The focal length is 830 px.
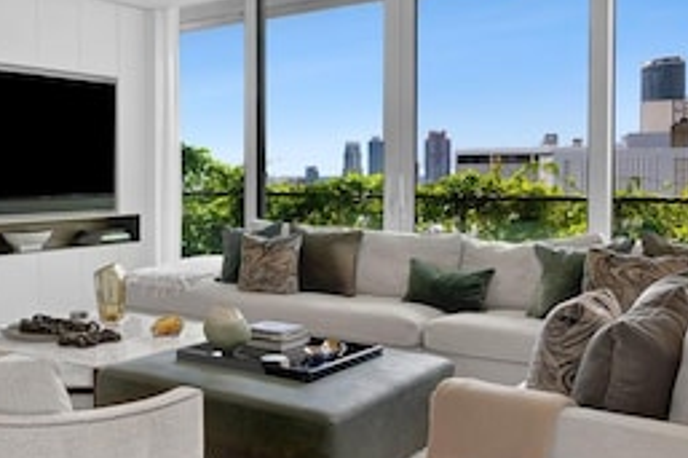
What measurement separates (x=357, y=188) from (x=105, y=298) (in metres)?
3.05

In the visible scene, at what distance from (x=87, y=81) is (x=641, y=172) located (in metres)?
4.11

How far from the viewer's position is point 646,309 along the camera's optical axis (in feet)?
8.56

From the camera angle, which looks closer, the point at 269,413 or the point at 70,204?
the point at 269,413

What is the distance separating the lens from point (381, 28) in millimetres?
6649

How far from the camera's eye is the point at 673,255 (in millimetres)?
4458

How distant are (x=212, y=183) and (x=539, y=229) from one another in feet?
9.45

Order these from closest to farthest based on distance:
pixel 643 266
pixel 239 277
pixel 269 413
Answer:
pixel 269 413, pixel 643 266, pixel 239 277

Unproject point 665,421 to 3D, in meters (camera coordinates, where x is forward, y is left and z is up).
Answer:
(2.40, -0.80, -0.49)

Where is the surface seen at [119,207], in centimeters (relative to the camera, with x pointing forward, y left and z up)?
(684, 193, 18)

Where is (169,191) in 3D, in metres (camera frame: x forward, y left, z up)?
(7.16, 1.56, 0.33)

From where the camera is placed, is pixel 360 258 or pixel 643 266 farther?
pixel 360 258

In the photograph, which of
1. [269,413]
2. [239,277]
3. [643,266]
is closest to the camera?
[269,413]

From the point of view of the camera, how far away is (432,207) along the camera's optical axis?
658cm

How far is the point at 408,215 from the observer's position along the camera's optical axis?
662 cm

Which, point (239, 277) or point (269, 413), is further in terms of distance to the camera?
point (239, 277)

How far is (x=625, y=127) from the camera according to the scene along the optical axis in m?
5.95

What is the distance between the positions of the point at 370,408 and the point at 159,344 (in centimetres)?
117

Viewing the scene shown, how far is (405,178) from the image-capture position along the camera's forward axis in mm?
6629

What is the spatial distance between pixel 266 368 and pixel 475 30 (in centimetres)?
379

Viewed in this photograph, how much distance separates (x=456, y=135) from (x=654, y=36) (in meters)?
1.44

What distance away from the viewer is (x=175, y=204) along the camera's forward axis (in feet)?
23.6

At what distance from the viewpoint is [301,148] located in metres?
7.08
